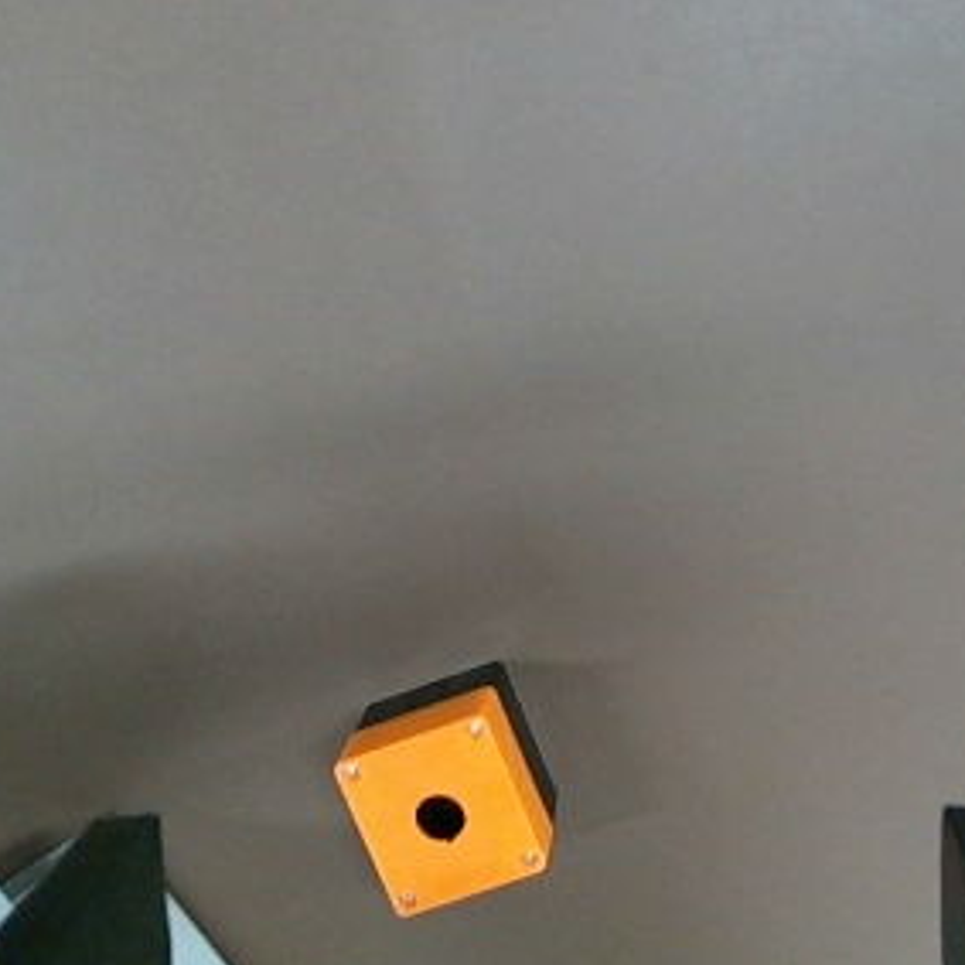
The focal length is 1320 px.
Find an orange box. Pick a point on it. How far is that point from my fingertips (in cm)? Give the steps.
Where the fingertips would meet: at (555, 833), depth ≈ 16.4 cm
Orange box: at (441, 772), depth ≈ 57.2 cm
Ahead = object depth - fingertip depth = 57.2 - 16.4 = 40.8 cm
Right of the fingertips ≈ -7.7 cm
Down from the fingertips ≈ 12.2 cm
Total distance = sqrt(ahead^2 + right^2 + down^2) = sqrt(40.8^2 + (-7.7)^2 + 12.2^2) = 43.3 cm
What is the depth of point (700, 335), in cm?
60.0
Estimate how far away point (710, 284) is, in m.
0.596
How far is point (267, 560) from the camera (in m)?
0.626
